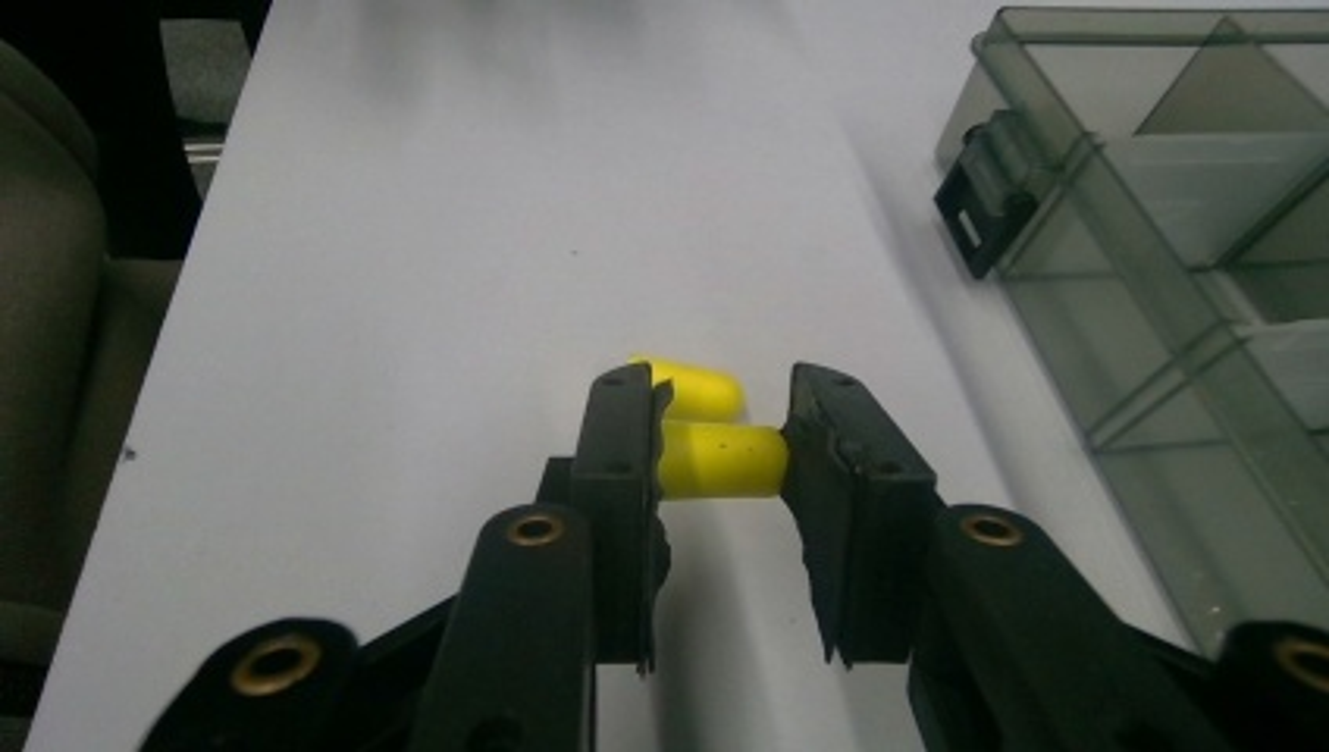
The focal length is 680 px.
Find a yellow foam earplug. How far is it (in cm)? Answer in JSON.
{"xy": [722, 462], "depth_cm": 9.6}
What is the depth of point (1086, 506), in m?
0.14
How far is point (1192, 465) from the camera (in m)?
0.12
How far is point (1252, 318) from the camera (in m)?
0.17
